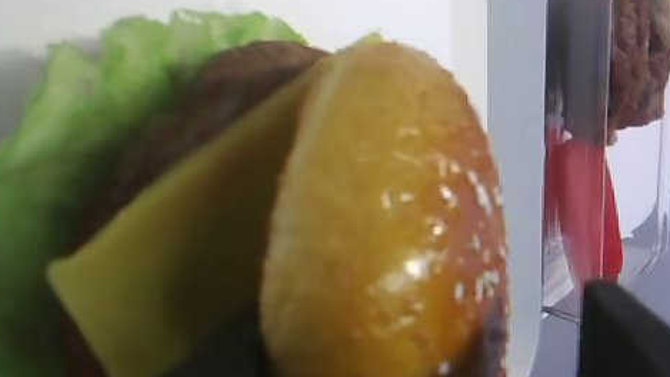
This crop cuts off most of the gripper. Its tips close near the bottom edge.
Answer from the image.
range to the hamburger @ column 197, row 170 from gripper tips: 2.1 in
gap fingertips the bun @ column 385, row 296: 1.3 in
